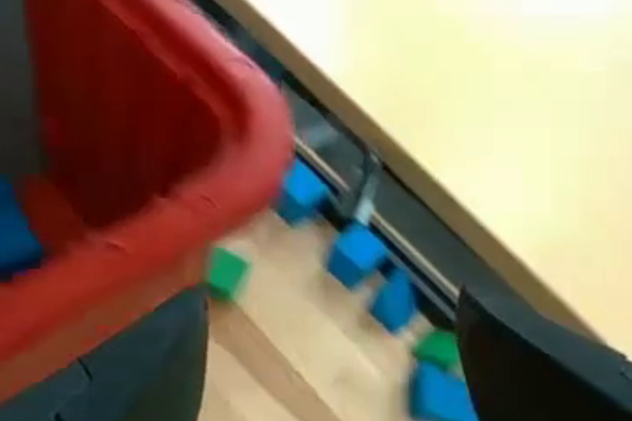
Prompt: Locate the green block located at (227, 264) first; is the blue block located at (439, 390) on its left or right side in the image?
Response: Right

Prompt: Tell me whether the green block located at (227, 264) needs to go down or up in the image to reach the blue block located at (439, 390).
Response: Down

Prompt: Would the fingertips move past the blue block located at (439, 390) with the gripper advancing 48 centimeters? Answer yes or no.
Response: Yes

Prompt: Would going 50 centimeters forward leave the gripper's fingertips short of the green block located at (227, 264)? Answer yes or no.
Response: No

